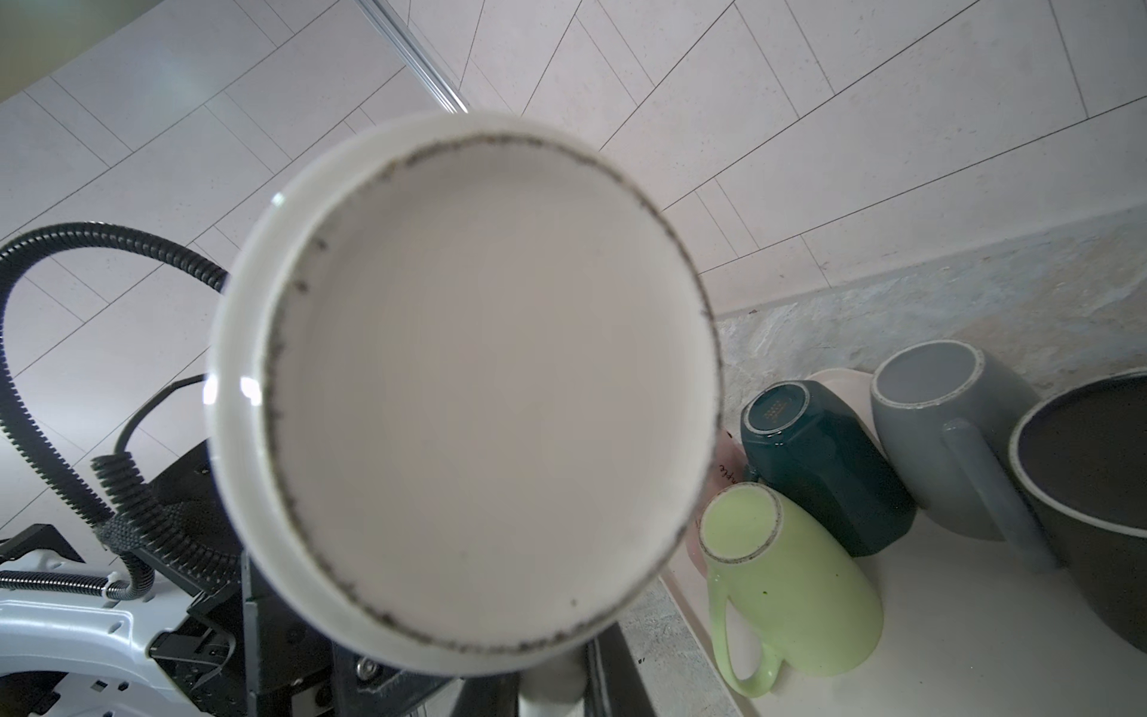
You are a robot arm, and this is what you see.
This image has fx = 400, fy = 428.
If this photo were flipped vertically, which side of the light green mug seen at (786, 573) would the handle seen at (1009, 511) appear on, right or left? right
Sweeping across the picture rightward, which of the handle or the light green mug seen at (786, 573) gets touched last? the handle
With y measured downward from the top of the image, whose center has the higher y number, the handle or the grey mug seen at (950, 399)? the handle
